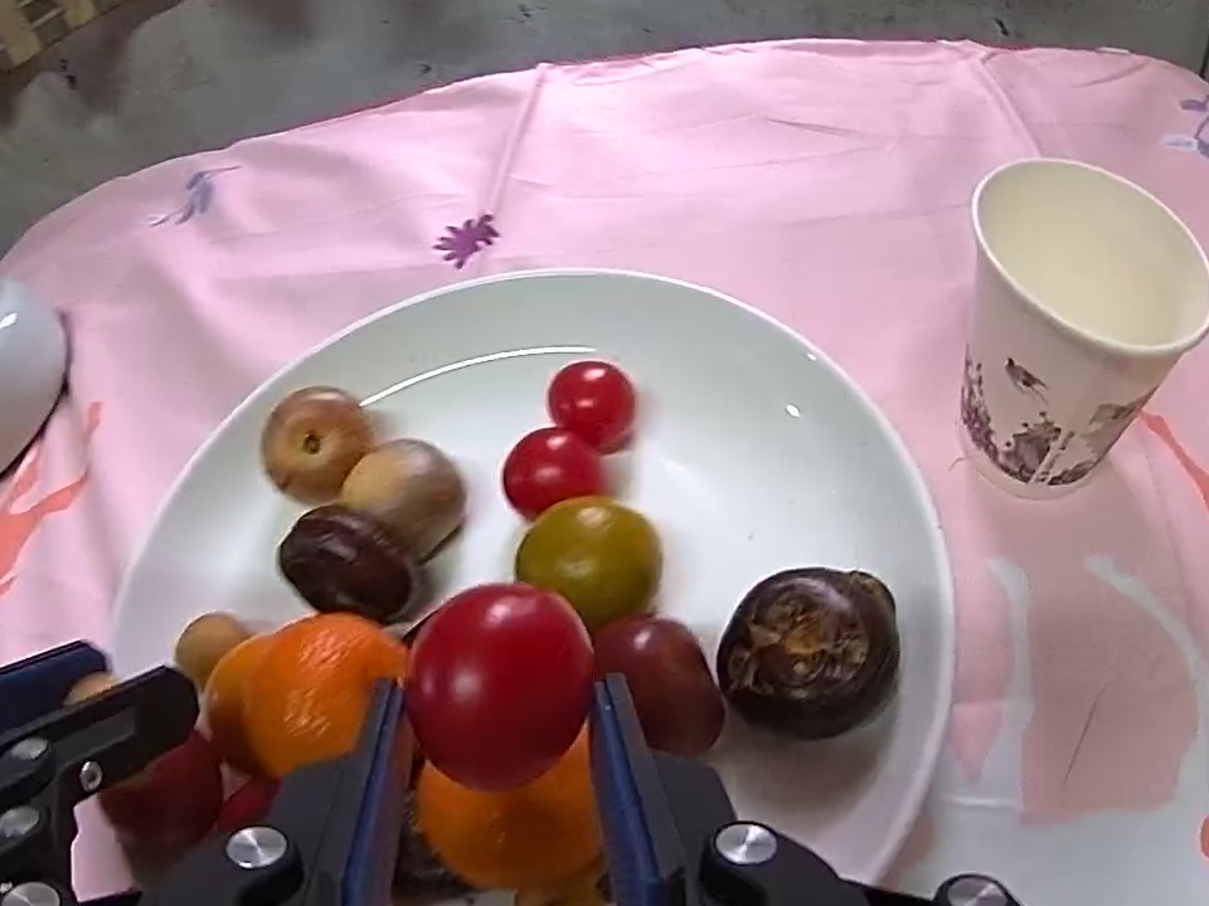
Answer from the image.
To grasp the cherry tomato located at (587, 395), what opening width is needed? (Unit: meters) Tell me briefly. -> 0.029 m wide.
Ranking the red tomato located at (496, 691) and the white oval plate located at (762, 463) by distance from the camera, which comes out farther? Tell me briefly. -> That's the white oval plate.
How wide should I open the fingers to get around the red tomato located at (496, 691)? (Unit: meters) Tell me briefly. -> It measures about 0.029 m.
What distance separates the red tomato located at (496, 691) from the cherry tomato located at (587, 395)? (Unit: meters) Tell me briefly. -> I get 0.146 m.
